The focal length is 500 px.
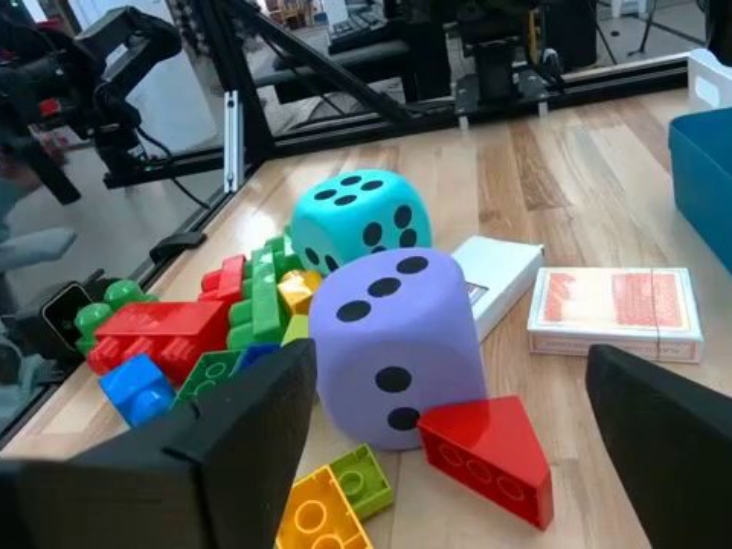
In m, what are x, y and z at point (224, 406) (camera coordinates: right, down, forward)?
(-0.020, 0.019, 0.074)

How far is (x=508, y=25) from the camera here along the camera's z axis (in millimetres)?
608

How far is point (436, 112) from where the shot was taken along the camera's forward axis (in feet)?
2.285

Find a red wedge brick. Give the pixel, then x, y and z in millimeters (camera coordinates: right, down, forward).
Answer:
[485,447], at (52, 75, 211)

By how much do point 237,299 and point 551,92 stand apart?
0.521 m

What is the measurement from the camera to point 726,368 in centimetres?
24.7

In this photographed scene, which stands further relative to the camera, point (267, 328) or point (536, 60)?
point (536, 60)

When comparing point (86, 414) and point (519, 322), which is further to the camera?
point (86, 414)

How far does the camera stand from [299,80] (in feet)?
3.428

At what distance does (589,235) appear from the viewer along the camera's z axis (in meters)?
0.385

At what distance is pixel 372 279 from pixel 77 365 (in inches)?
11.47

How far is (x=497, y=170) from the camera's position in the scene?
1.758ft

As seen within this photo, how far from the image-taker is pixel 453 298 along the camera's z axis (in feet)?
0.747

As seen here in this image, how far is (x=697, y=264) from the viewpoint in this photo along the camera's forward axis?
0.320 meters

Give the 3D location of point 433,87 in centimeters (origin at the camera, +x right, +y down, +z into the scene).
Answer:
(15.1, -41.1, 108.0)

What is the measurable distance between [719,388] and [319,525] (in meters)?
0.207

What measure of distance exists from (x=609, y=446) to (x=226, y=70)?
73.0 cm

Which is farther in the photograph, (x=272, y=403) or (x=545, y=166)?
(x=545, y=166)
